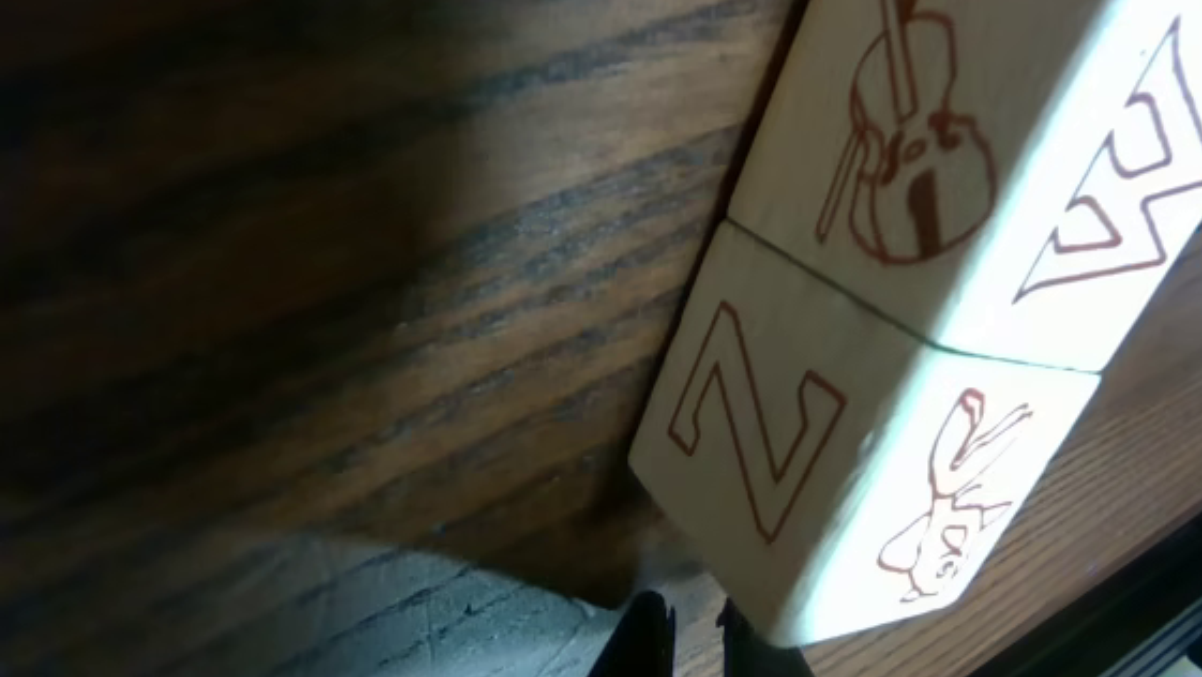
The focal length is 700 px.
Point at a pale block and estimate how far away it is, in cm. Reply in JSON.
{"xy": [845, 446], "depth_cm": 5.5}
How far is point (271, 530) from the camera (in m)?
0.06
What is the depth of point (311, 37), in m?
0.05
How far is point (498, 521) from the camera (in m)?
0.08
